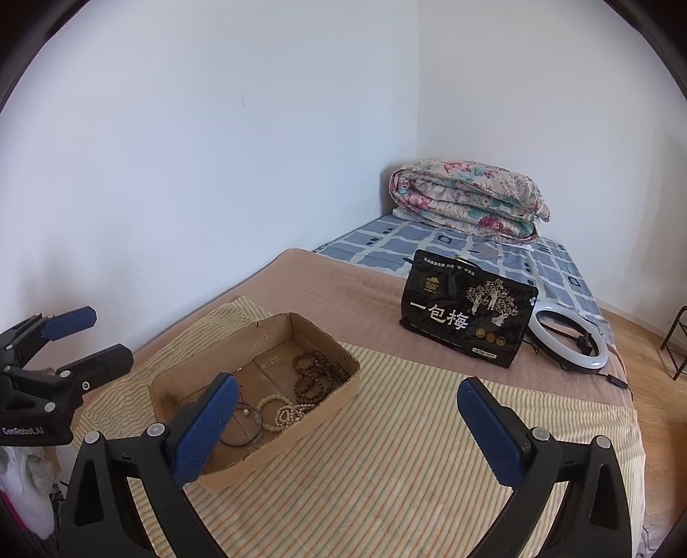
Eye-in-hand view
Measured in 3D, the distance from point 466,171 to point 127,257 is one hundred nineteen centimetres.
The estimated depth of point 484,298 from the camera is forty-one centimetres.
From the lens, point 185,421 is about seven centimetres away.
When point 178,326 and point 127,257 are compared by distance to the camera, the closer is point 127,257.
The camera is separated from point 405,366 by forty-one centimetres.
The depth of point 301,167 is sixty-nine centimetres.
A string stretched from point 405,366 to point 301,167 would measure sixty-one centimetres.
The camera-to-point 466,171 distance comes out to ninety-six centimetres.
